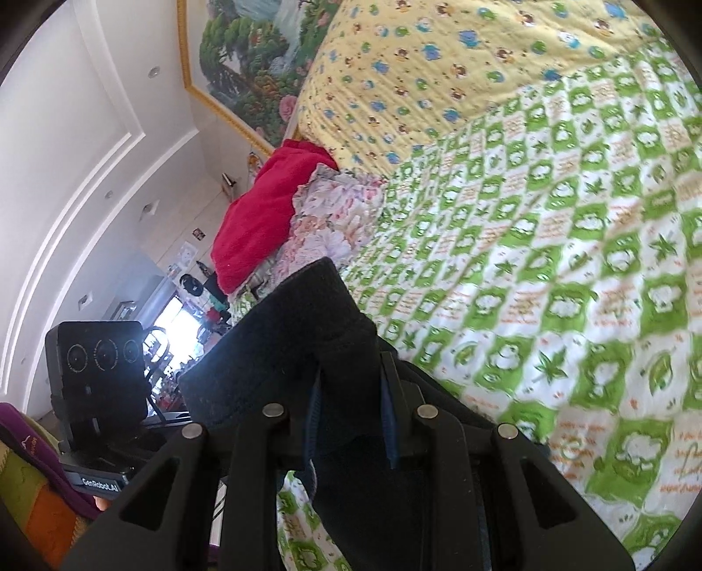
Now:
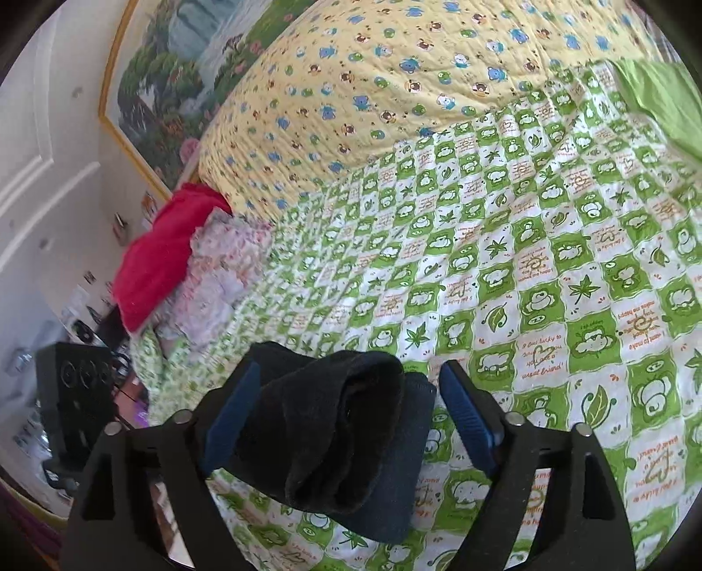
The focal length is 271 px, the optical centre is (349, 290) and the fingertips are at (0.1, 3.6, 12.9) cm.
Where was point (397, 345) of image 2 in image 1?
[523, 371]
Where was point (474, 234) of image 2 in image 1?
[632, 218]
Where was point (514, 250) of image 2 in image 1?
[686, 258]
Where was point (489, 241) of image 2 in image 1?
[655, 235]
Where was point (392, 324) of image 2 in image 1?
[520, 338]
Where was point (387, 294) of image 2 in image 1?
[519, 289]
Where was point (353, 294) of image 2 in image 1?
[475, 280]
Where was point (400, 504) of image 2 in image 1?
out of view
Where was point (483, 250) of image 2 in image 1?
[647, 246]
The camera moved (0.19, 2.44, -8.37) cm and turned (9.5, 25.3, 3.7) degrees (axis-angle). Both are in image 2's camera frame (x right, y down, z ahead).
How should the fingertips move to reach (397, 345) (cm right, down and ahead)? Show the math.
Match in image 1: (523, 371)
Lens distortion: too large to triangulate
Estimated depth ≈ 26.2 cm
Right of the camera = (x - centre x) × depth / focal length = (397 - 349) × 26.2 / 271 = 4.6 cm
Down from the camera = (y - centre y) × depth / focal length = (345 - 290) × 26.2 / 271 = 5.3 cm
From the fingertips = (right, down, depth) - fingertips = (4.6, 5.3, 26.2) - (0.1, 3.6, 12.9) = (4.5, 1.7, 13.3) cm
Is that point where the fingertips would close? no
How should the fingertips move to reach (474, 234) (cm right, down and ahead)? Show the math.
Match in image 1: (632, 218)
Lens distortion: too large to triangulate
Estimated depth ≈ 29.7 cm
Right of the camera ≈ 15.0 cm
Down from the camera ≈ -6.8 cm
From the fingertips = (right, down, depth) - fingertips = (15.0, -6.8, 29.7) - (0.1, 3.6, 12.9) = (14.9, -10.4, 16.8) cm
Is that point where the fingertips would close? no
